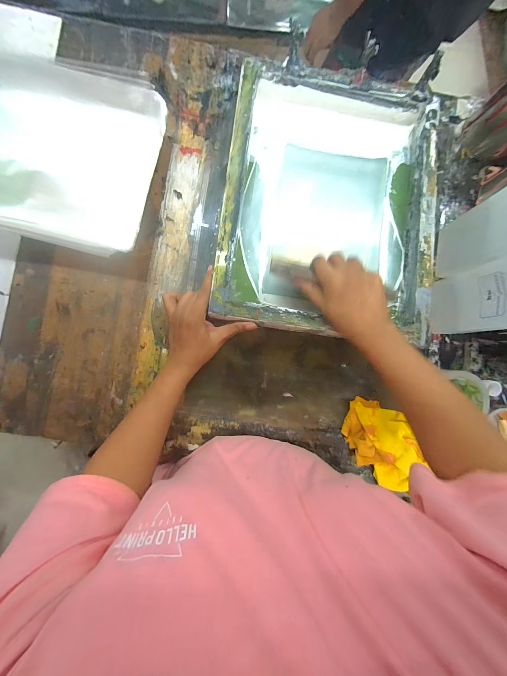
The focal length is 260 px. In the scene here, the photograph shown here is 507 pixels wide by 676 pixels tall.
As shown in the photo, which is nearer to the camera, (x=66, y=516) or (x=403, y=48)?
(x=66, y=516)

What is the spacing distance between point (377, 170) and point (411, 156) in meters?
0.071

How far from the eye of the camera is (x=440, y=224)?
495 millimetres

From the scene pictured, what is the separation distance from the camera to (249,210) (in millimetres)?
452

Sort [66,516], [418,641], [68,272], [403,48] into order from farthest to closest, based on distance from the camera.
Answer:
[403,48] → [68,272] → [66,516] → [418,641]

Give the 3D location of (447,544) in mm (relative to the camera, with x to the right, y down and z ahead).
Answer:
(159, 169, 210)

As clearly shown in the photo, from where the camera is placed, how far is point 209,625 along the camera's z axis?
0.537ft

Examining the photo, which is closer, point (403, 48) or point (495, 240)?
point (495, 240)

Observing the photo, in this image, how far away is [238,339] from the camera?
23.81 inches

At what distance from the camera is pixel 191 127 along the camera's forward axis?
47.1 centimetres

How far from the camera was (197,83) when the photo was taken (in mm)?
478

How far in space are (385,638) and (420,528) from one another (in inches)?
3.88

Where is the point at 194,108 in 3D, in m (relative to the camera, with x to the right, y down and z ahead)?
(-0.108, -0.421, 0.473)

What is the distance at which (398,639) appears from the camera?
155mm

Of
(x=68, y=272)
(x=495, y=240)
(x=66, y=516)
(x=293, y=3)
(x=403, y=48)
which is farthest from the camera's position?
(x=293, y=3)

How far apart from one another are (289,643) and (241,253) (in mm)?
440

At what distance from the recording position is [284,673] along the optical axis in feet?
0.484

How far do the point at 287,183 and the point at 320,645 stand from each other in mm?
554

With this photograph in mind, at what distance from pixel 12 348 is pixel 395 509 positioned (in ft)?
1.925

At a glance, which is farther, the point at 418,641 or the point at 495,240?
the point at 495,240

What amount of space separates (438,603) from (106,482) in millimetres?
351

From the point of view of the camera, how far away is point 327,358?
637 mm

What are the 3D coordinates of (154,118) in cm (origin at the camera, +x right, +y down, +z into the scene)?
(-16.0, -35.6, 41.8)
